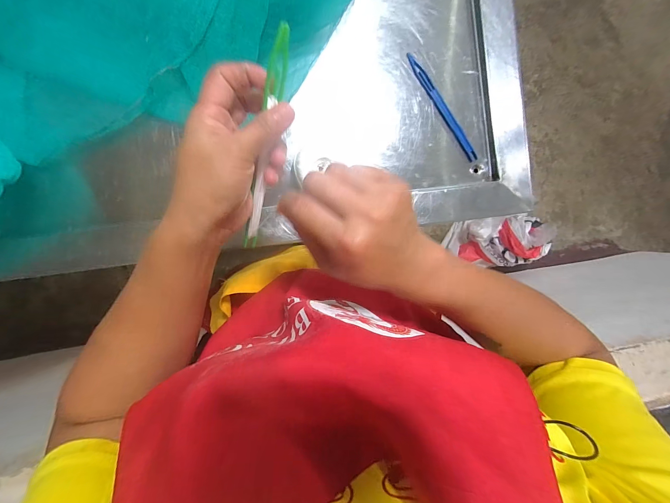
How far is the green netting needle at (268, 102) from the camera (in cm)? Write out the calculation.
Edge pixels: (284, 21), (250, 243)
True span ≈ 18.8 cm
Span in the image = √((284 - 250)² + (243 - 21)²) = 225 px
Focal length ≈ 290 px
Depth = focal length × true span / span in the image = 290 × 18.8 / 225 = 24.2 cm
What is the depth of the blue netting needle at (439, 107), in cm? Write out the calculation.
Edge pixels: (408, 53), (475, 161)
True span ≈ 19.1 cm
Span in the image = √((475 - 408)² + (161 - 53)²) = 127 px
Depth = focal length × true span / span in the image = 290 × 19.1 / 127 = 43.6 cm
